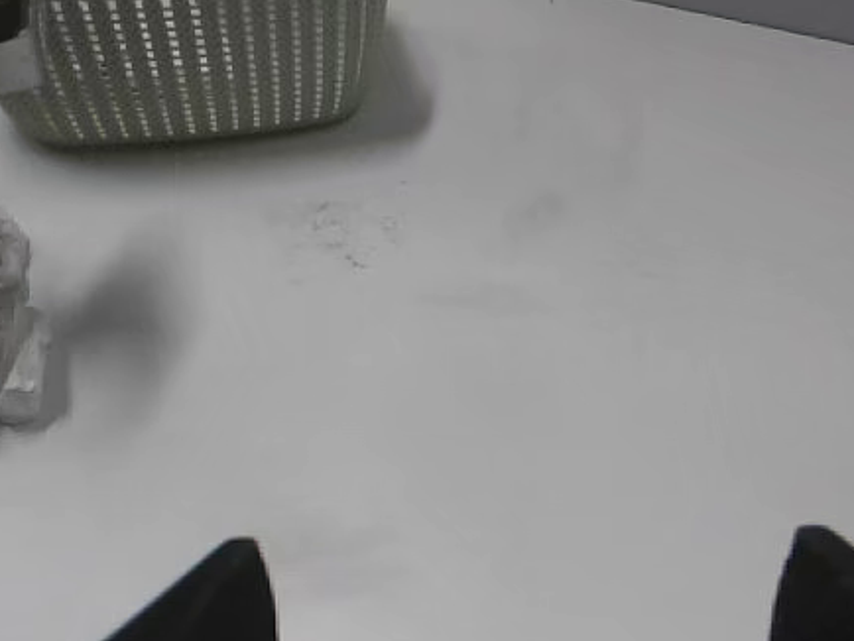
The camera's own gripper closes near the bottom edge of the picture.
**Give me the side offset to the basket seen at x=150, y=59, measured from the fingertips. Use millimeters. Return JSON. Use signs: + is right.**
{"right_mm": -165}

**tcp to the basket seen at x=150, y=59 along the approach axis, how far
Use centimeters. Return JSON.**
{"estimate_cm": 37.2}

